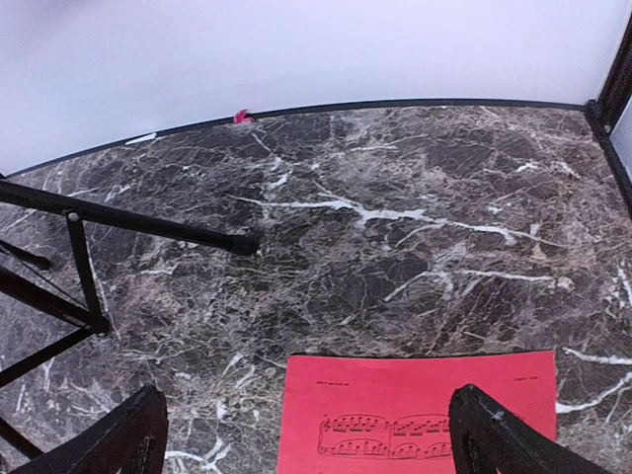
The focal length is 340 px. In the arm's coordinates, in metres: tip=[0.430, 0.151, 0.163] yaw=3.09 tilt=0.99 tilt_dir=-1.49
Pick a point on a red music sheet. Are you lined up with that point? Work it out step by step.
Red music sheet: at (415, 415)
Where the gripper would land, going straight down: (352, 413)
Gap right in the image ≈ 0.045 m
Gap up in the image ≈ -0.006 m
Image right, in the arm's axes = (cos(yaw), sin(yaw)) = (cos(3.09), sin(3.09)) = (-0.999, 0.052)
Image up, in the arm's axes = (-sin(yaw), cos(yaw)) = (-0.052, -0.999)
Move = gap right · image right + gap up · image up = 0.045 · (-0.999, 0.052) + (-0.006) · (-0.052, -0.999) = (-0.045, 0.008) m
New position = tip + move = (0.430, 0.151) + (-0.045, 0.008) = (0.385, 0.159) m
Distance to move = √((-0.045)² + 0.008²) = 0.046 m
Lined up (within 0.02 m)? 0.046 ≥ 0.02, so no
